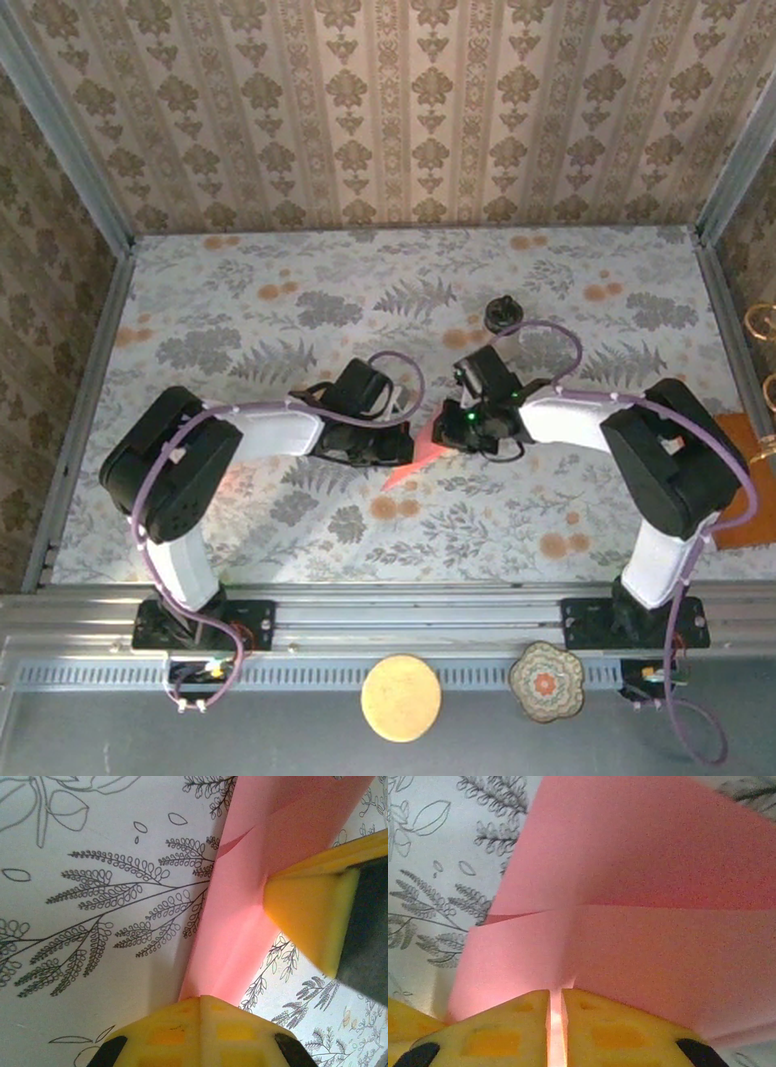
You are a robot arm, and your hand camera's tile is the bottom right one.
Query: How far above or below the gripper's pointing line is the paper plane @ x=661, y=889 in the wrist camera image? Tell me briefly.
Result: The paper plane @ x=661, y=889 is 4.0cm up.
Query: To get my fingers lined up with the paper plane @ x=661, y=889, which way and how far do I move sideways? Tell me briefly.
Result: Should be 2.1cm to the right.
